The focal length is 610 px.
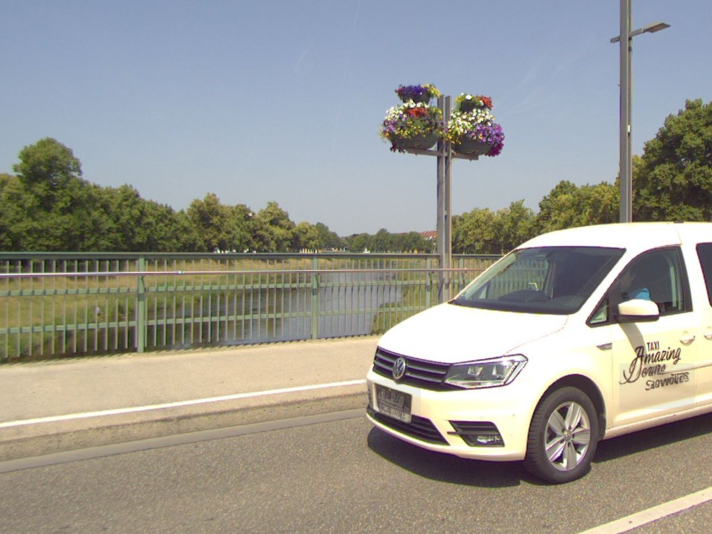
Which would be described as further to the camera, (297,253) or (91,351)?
(297,253)

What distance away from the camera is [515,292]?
19.0ft

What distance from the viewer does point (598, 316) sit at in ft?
14.1

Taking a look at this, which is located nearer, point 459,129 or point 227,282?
point 227,282

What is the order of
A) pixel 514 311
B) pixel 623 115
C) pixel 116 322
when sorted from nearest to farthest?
1. pixel 514 311
2. pixel 116 322
3. pixel 623 115

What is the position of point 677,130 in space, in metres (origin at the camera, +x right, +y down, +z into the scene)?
(33.04, -13.47, 59.05)

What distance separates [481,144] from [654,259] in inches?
250

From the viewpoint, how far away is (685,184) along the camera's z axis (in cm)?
5989

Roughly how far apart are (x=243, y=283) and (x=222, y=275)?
0.33m

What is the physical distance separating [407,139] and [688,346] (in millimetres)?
6302

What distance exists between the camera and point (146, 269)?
8253 mm

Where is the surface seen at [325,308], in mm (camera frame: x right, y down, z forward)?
(-462, 618, 9675)

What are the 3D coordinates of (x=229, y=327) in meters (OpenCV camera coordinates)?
(-1.77, 0.81, 8.89)

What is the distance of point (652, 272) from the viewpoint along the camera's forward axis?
470cm

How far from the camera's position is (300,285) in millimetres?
9429

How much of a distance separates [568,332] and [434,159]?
22.6 feet

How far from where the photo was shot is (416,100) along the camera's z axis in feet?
33.0

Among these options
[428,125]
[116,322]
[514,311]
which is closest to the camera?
[514,311]

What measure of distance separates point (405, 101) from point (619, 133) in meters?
5.74

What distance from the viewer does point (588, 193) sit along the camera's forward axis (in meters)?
71.6

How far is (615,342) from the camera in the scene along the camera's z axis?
424 cm

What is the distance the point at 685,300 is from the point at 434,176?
6.60 m

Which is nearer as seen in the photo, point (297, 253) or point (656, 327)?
point (656, 327)
